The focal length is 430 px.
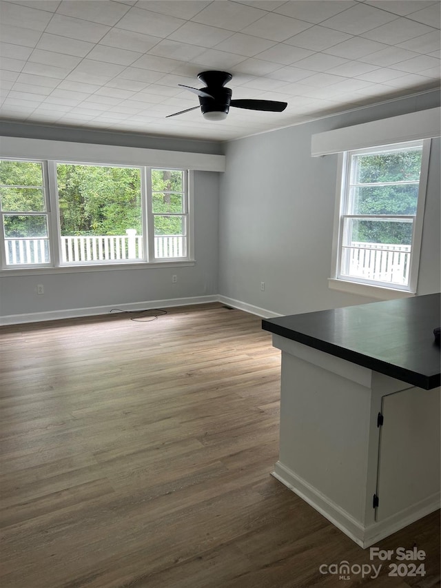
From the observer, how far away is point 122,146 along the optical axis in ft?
18.8

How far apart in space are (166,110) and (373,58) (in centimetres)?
223

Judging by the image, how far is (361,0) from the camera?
2.16 m

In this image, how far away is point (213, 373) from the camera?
378 centimetres

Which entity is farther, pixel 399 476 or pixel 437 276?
pixel 437 276

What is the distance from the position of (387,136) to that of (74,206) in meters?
4.05

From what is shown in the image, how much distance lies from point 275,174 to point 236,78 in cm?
211

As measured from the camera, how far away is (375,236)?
4316 mm

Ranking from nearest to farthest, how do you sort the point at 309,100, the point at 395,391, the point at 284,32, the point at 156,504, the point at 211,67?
the point at 395,391 < the point at 156,504 < the point at 284,32 < the point at 211,67 < the point at 309,100

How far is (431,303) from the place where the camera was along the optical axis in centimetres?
253

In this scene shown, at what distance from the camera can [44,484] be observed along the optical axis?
220 centimetres

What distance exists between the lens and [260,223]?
5785 millimetres

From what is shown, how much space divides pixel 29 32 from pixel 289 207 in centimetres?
341

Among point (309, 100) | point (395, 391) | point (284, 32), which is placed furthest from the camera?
point (309, 100)

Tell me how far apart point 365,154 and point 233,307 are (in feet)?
9.70

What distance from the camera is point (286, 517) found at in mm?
1961

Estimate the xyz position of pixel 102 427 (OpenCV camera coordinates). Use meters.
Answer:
(-0.78, 0.88, 2.81)

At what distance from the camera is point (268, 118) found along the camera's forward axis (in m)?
4.75

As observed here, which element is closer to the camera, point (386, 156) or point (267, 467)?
point (267, 467)

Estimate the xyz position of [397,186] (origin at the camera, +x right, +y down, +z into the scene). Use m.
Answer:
(1.67, -1.02, 4.05)

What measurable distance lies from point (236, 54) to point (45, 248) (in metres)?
3.75

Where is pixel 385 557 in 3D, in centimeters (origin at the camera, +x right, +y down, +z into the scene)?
(67, 106, 173)

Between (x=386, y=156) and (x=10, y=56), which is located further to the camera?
(x=386, y=156)
